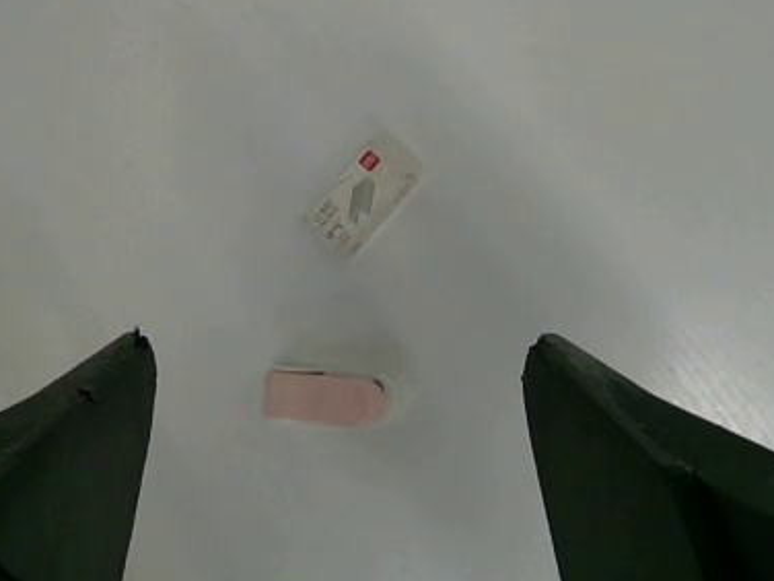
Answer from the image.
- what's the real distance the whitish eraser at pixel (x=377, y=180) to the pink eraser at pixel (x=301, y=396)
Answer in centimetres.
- 11.3 cm
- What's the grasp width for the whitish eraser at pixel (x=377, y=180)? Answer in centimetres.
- 3.1 cm
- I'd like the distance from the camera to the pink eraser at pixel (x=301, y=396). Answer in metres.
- 0.382 m
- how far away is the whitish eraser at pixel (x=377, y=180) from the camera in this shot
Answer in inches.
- 16.0 in
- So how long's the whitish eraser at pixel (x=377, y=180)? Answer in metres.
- 0.063 m
